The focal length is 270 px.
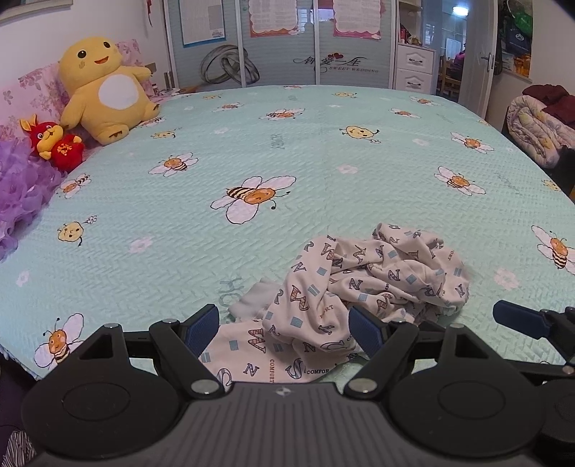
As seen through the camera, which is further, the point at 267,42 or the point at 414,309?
the point at 267,42

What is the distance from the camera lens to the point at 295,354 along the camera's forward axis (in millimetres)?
290

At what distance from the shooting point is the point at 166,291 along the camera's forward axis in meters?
0.379

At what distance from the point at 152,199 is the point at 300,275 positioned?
440 millimetres

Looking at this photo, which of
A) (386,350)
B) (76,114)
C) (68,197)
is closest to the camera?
(386,350)

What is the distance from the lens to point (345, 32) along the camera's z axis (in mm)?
1639

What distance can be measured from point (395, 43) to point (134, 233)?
7.737 feet

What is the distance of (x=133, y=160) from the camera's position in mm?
740

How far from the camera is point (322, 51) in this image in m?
1.793

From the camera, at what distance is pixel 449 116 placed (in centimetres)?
96.7

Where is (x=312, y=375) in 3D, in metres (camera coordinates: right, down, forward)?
(0.032, 0.142, 0.261)

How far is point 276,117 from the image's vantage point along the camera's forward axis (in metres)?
0.902

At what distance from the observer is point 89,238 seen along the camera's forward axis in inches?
18.81

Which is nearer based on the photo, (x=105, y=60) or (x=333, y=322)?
(x=333, y=322)

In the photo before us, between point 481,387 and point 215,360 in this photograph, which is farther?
point 215,360

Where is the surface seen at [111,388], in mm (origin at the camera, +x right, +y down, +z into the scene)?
(-44, 37, 51)

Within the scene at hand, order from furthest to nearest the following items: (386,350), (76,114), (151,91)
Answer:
1. (151,91)
2. (76,114)
3. (386,350)

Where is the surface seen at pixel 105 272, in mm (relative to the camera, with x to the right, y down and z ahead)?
(-320, 52, 407)

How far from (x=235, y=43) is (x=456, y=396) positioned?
251.2 cm

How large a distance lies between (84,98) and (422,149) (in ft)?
4.337

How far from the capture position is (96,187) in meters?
0.639

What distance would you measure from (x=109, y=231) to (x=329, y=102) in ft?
3.255

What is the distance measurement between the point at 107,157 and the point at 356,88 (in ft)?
4.214
